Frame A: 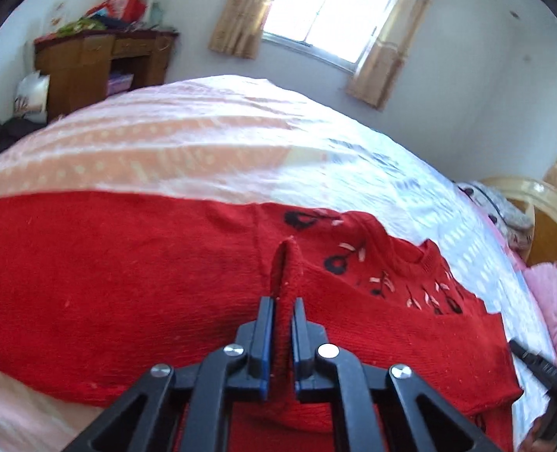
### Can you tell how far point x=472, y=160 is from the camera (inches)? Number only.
60.5

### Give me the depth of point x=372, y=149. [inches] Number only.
25.5

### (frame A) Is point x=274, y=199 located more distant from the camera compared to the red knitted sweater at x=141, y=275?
Yes

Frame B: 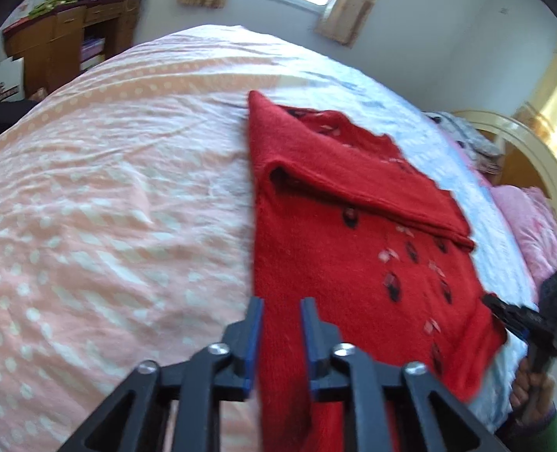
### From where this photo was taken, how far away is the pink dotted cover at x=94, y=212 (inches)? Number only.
4.9

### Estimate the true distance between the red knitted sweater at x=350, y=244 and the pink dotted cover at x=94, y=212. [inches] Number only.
7.9

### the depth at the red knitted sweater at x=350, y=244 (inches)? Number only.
7.8

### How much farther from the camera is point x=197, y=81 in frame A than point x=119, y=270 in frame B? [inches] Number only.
19.6

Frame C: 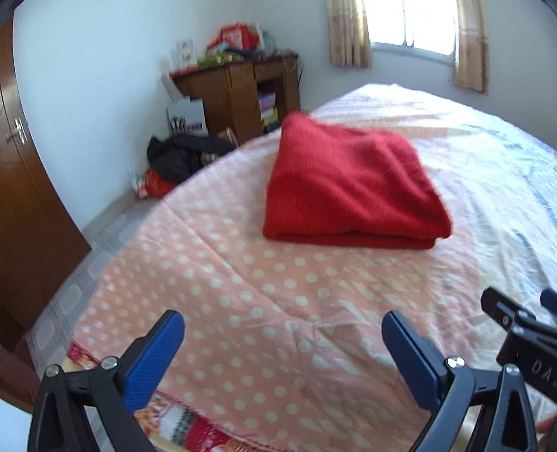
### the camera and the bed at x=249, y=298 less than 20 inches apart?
Yes

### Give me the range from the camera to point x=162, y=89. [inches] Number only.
58.4

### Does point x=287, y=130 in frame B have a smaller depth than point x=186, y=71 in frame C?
Yes

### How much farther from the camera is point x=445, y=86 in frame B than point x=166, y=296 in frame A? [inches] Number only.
56.3

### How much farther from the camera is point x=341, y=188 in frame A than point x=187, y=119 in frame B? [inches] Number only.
4.3

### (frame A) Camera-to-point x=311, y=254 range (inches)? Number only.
7.6

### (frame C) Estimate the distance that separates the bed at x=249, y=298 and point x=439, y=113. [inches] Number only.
38.3

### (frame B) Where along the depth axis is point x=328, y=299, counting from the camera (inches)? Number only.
6.2

